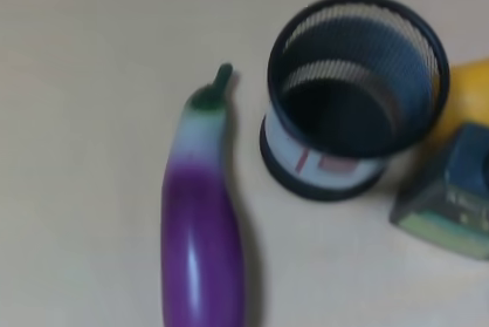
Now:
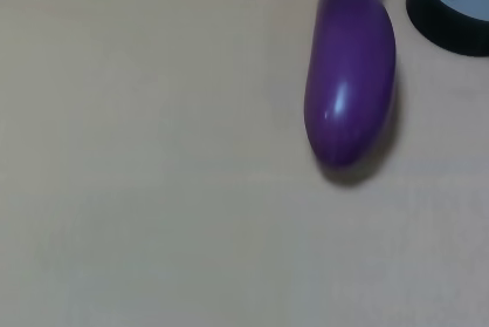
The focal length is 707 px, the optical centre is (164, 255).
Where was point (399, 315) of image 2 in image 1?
out of view
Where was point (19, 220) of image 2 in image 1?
out of view
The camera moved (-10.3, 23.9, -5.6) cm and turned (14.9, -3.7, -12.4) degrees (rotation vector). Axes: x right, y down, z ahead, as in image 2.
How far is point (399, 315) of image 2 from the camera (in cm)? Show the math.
Same point in image 1: out of view, so can't triangulate
Depth: about 37.3 cm
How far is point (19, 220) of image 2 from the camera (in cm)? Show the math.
Same point in image 1: out of view, so can't triangulate
Depth: about 38.4 cm
